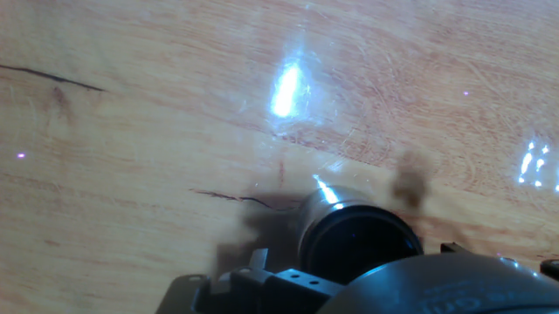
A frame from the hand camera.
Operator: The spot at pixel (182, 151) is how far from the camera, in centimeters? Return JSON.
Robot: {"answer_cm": 31}
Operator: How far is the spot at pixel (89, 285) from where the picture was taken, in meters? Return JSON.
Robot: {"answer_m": 0.32}
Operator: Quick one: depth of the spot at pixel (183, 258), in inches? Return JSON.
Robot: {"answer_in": 12}
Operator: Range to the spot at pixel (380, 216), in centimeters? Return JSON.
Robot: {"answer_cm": 20}
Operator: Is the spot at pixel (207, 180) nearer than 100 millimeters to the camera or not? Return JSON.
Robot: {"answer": false}
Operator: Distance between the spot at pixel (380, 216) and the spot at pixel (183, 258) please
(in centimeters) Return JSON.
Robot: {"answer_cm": 18}
